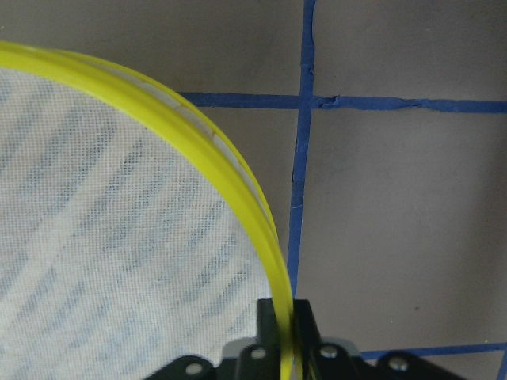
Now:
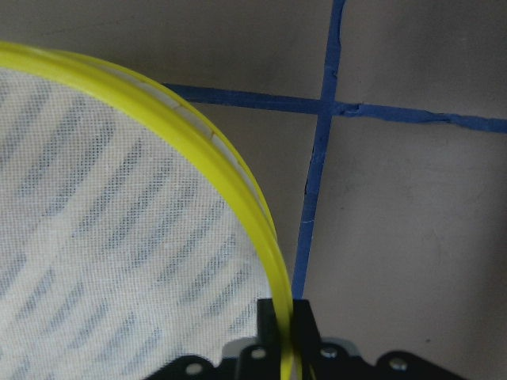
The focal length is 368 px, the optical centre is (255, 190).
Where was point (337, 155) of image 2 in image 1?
[319, 144]
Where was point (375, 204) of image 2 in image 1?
[357, 187]
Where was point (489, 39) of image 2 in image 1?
[452, 28]
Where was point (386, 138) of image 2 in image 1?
[363, 125]
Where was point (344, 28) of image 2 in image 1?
[316, 28]
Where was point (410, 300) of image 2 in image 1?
[397, 272]
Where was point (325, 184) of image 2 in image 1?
[310, 171]
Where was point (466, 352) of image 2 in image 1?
[453, 317]
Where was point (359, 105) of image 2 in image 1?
[335, 98]
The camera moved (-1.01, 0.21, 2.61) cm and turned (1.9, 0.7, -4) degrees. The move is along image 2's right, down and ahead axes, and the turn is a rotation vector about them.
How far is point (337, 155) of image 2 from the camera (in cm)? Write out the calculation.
Match in image 1: (319, 144)
Lens distortion: small
Corrected for the turn = (319, 144) rotated by (-1.9, -0.7, 4) degrees = (317, 161)
Shift in x = 317 - 337 = -20 px
Pixels from centre = 317 - 255 = 62 px
Depth = (focal length × move right - pixels from centre × move ahead) / shift = (368 × (-1.01) - 62 × 2.61) / (-20) = (-371.68 - 161.82) / (-20) = -533.5 / (-20) = 26.7 cm
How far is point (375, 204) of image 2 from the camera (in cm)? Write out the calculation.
Match in image 1: (357, 187)
Lens distortion: small
Corrected for the turn = (357, 187) rotated by (-1.9, -0.7, 4) degrees = (352, 206)
Shift in x = 352 - 375 = -23 px
Pixels from centre = 352 - 255 = 97 px
Depth = (focal length × move right - pixels from centre × move ahead) / shift = (368 × (-1.01) - 97 × 2.61) / (-23) = (-371.68 - 253.17) / (-23) = -624.85 / (-23) = 27.2 cm
